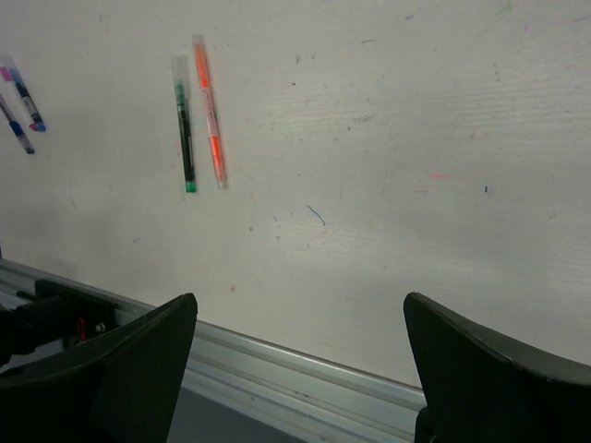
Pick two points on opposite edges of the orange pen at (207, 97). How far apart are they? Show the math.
Real span: about 15.3 cm
Edge pixels: (196, 35), (223, 188)
Span in pixels = sqrt((223 - 196)^2 + (188 - 35)^2) = 155 px
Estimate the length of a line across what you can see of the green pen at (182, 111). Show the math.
Real span: about 14.0 cm
Edge pixels: (179, 55), (188, 191)
Span in pixels = sqrt((188 - 179)^2 + (191 - 55)^2) = 136 px
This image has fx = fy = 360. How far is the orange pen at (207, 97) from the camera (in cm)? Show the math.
Depth = focal length * real span / span in pixels = 360 * 15.3 / 155 = 35.5 cm
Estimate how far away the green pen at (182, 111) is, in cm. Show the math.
Depth = focal length * real span / span in pixels = 360 * 14.0 / 136 = 37.1 cm
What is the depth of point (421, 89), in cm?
26.0
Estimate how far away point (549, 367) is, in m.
0.07
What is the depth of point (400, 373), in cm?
30.3
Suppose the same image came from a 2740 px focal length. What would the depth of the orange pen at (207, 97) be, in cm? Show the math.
Depth = focal length * real span / span in pixels = 2740 * 15.3 / 155 = 270.5 cm
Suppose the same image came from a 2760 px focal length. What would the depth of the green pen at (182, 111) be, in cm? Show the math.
Depth = focal length * real span / span in pixels = 2760 * 14.0 / 136 = 284.1 cm
